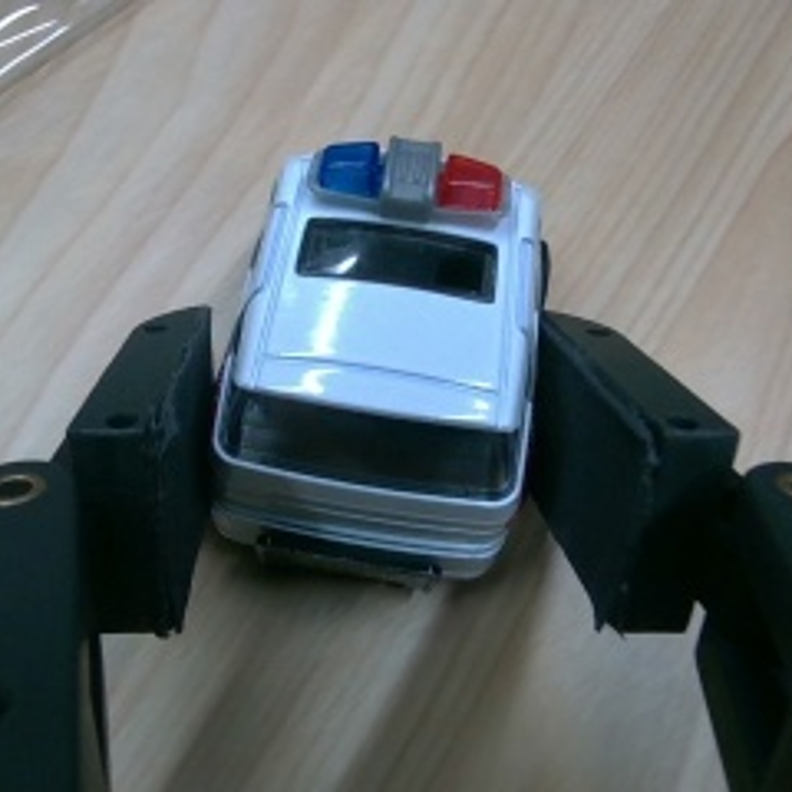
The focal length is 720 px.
Based on the photo, the length of the small white toy police car at (371, 414) is estimated at 0.057 m.
A grasp on the small white toy police car at (371, 414) requires a jaw opening of about 0.036 m.
